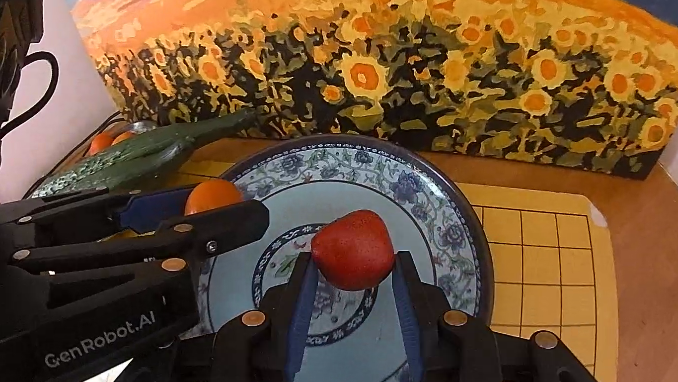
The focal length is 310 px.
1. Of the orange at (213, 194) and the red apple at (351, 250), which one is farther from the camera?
The orange
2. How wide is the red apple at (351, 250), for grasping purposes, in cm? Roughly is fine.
3 cm
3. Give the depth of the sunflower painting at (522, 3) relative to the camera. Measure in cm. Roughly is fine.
11 cm
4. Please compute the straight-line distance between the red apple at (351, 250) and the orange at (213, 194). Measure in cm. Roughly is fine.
7 cm
